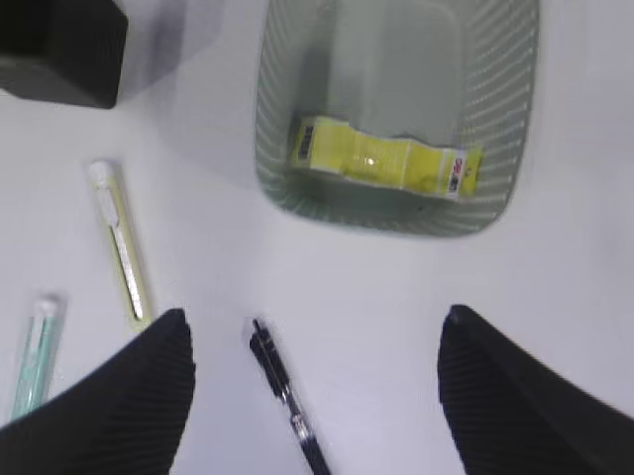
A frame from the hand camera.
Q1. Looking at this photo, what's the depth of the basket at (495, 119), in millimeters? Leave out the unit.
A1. 364

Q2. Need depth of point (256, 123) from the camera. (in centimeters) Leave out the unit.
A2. 36.1

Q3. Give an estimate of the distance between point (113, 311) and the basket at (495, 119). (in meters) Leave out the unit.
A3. 0.312

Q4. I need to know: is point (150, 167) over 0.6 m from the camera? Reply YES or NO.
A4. NO

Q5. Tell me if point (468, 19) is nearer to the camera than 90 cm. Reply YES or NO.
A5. YES

